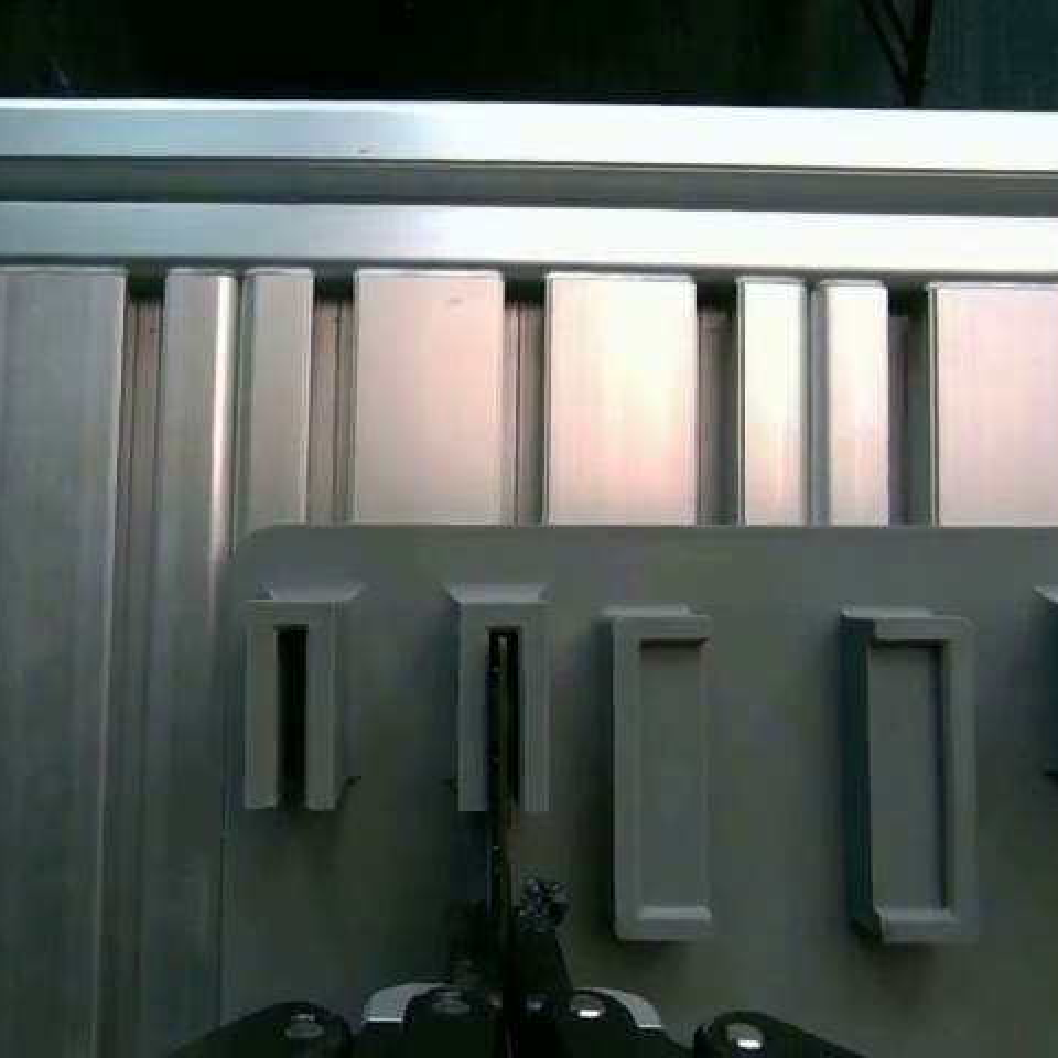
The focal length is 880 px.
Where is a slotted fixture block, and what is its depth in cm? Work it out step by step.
Pixel: (907, 682)
Edges: (906, 608), (914, 941)
Apparent size = sqrt((914 - 906)^2 + (941 - 608)^2) = 333 px
Real size: about 6.1 cm
Depth = focal length * real size / apparent size = 880 * 6.1 / 333 = 16.1 cm
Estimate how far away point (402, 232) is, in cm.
18.0
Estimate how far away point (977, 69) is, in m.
1.000
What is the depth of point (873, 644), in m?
0.162
